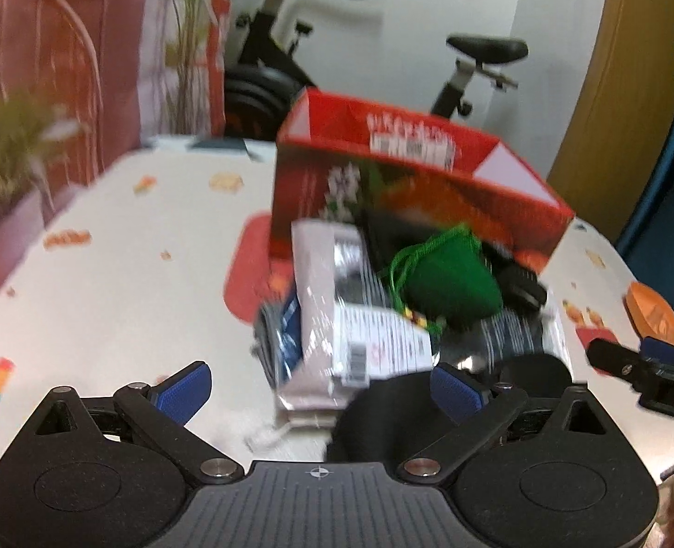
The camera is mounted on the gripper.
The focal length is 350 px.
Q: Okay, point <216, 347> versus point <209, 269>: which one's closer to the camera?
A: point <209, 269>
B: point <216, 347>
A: B
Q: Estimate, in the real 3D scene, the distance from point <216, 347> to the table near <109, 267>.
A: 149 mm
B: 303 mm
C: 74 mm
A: A
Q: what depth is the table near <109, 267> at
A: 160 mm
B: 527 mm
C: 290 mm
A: C
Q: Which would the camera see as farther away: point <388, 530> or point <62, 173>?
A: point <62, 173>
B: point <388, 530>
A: A
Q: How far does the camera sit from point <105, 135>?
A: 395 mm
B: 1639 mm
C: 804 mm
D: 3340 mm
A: A
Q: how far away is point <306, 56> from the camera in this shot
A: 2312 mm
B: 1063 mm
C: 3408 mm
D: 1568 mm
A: B
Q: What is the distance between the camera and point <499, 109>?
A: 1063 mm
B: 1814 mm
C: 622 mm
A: A
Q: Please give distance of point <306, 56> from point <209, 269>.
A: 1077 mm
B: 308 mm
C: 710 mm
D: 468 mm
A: A
